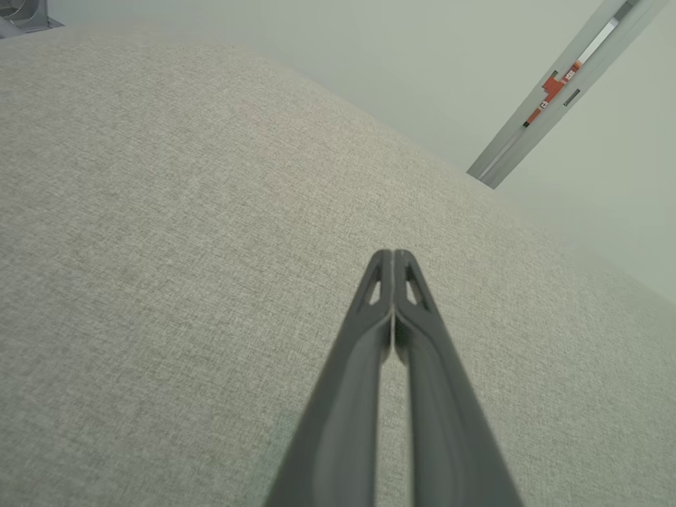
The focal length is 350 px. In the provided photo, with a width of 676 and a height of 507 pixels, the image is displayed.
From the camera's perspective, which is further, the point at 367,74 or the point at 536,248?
the point at 367,74

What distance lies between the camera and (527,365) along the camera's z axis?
0.778 feet

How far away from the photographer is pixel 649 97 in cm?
53.7

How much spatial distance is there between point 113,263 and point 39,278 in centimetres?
2.8

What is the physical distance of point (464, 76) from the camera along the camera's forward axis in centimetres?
61.7

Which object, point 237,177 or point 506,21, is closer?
point 237,177

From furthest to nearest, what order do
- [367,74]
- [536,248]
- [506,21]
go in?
[367,74], [506,21], [536,248]

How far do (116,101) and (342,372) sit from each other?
0.275 m

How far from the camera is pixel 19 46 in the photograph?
26.1 cm

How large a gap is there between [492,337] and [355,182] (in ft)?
0.540

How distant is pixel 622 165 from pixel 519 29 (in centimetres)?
34.7

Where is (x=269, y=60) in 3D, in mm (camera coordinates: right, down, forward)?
(-80, -227, 407)

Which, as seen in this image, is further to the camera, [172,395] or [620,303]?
[620,303]

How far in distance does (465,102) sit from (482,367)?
588 millimetres

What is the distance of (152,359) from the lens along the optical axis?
0.529ft

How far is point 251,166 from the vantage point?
0.257 meters

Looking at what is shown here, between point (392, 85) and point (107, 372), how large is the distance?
67.3 centimetres

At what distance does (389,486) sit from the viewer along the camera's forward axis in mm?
163

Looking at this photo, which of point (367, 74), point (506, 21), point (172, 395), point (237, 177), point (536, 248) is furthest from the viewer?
point (367, 74)

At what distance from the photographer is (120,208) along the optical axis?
198 millimetres

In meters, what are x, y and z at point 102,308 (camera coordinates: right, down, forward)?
(-0.105, 0.024, 0.166)

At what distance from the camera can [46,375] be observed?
0.479 feet

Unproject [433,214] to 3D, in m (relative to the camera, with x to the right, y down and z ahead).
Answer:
(0.089, -0.037, 0.312)
